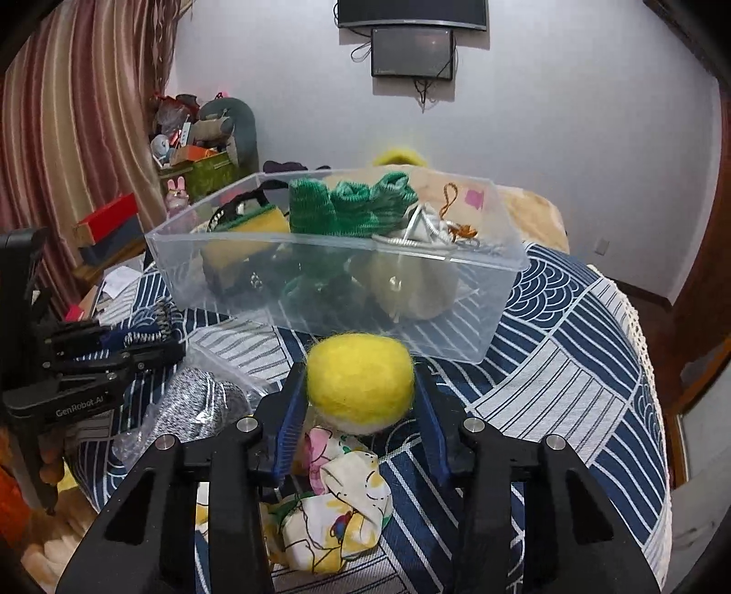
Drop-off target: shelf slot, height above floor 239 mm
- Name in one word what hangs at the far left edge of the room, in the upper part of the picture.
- Curtain
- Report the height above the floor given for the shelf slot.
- 239 mm
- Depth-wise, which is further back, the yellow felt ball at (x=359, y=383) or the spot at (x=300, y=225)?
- the spot at (x=300, y=225)
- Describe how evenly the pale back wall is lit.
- Fairly evenly, with soft indoor light
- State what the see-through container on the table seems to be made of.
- Clear plastic
